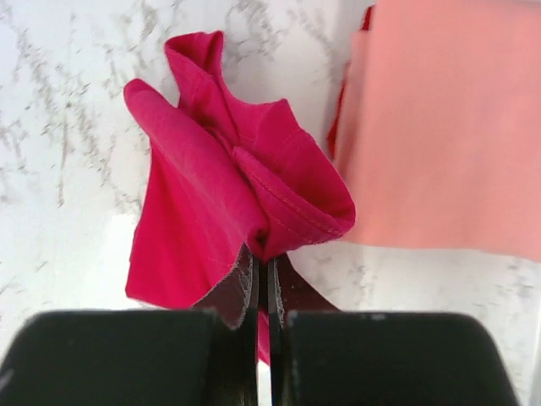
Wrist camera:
> Can you estimate how far the surface at (72,159) is from the surface at (477,29)? Measure in m.
0.373 meters.
> distance from camera to the surface at (72,159)? Measure in m.
0.316 meters.
> How far is the surface at (87,195) from where the picture was taken? Measure in m.
0.319 meters.
> does the surface at (52,161) exceed 0.4 meters in distance from the camera
No.
> How far is the surface at (477,29) from where the picture was taken? Measure in m.
0.262 meters.
> Let me know the depth of the surface at (383,222). Measure in m.
0.281 meters.
